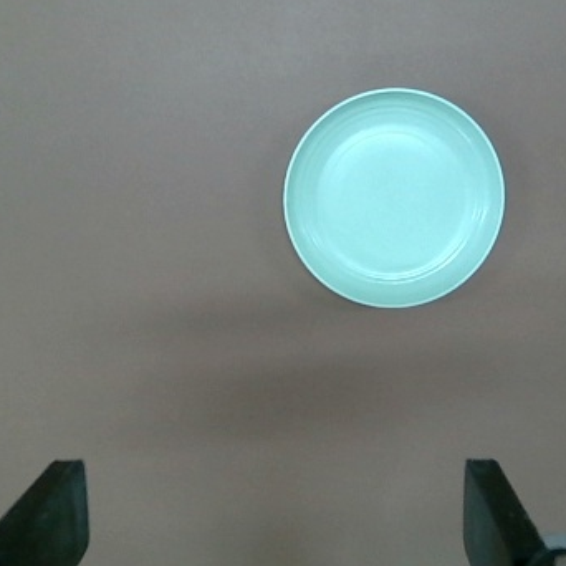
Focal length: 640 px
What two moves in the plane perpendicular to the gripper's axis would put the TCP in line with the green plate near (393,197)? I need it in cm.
right 7.8 centimeters and up 5.5 centimeters

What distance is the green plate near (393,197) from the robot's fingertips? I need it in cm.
44.3 centimeters

